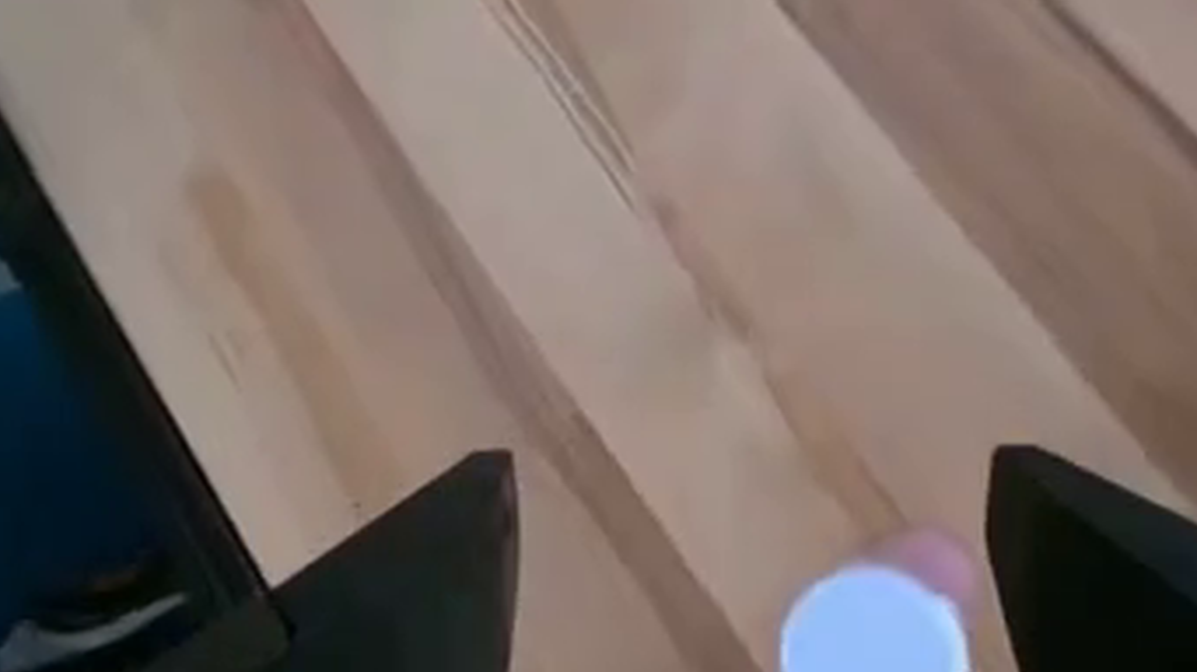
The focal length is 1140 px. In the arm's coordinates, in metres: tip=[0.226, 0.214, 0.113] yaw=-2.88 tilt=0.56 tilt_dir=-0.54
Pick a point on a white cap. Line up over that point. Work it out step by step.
White cap: at (869, 631)
Going straight down, the gripper lands at: (967, 411)
Error right in the image ≈ -0.005 m
Error up in the image ≈ -0.029 m
Image right, in the arm's axes = (cos(yaw), sin(yaw)) = (cos(-2.88), sin(-2.88)) = (-0.966, -0.259)
Image up, in the arm's axes = (-sin(yaw), cos(yaw)) = (0.259, -0.966)
Move = error right × image right + error up × image up = -0.005 × (-0.966, -0.259) + (-0.029) × (0.259, -0.966) = (-0.003, 0.029) m
Target = tip + move = (0.226, 0.214) + (-0.003, 0.029) = (0.223, 0.243) m
Length of the move = √((-0.003)² + 0.029²) = 0.029 m
Lined up before moving (within 0.02 m)? 0.029 ≥ 0.02, so no
